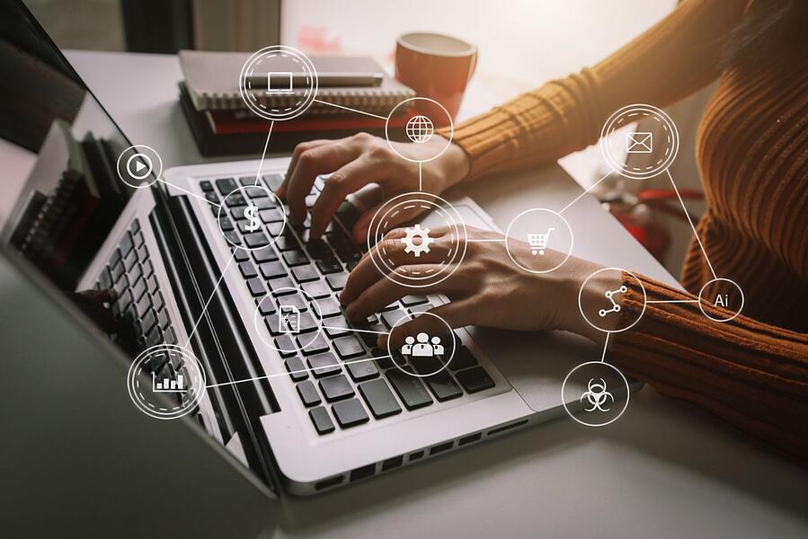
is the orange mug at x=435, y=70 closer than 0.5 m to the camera no
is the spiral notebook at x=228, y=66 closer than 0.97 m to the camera yes
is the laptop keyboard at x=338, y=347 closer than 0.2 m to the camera no
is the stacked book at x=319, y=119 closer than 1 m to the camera yes
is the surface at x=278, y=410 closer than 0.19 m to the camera no
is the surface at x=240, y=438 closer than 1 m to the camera yes
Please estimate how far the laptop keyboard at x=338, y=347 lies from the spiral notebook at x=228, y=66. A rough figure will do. I get 0.36 m.
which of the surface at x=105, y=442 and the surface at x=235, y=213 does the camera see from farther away The more distant is the surface at x=235, y=213.
